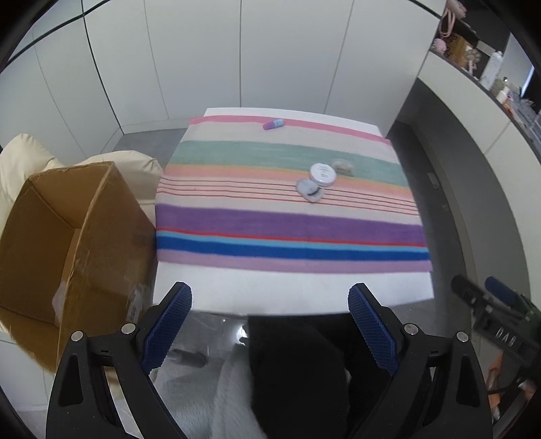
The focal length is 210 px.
Where in the image can you see the striped cloth?
column 287, row 223
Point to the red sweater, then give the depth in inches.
not found
Checking: how far is the white table at column 290, row 286 from my camera right now?
about 12.8 inches
